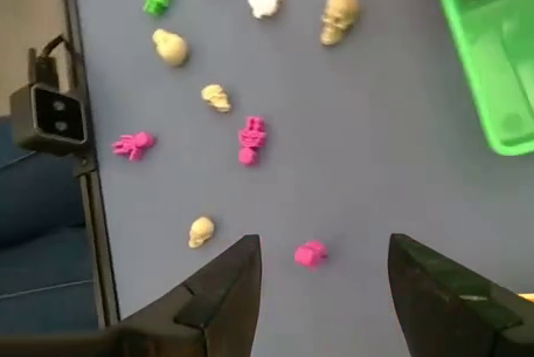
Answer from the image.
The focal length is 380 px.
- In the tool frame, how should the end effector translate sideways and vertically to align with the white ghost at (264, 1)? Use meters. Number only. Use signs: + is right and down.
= [-0.030, -0.085]
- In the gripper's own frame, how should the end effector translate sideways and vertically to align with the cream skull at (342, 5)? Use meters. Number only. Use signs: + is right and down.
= [0.023, -0.080]
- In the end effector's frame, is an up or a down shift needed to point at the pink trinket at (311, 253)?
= down
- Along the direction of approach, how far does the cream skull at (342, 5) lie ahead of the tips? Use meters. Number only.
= 0.177
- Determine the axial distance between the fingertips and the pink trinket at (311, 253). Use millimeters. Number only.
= 100
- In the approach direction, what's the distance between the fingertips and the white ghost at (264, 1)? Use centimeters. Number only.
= 20.9
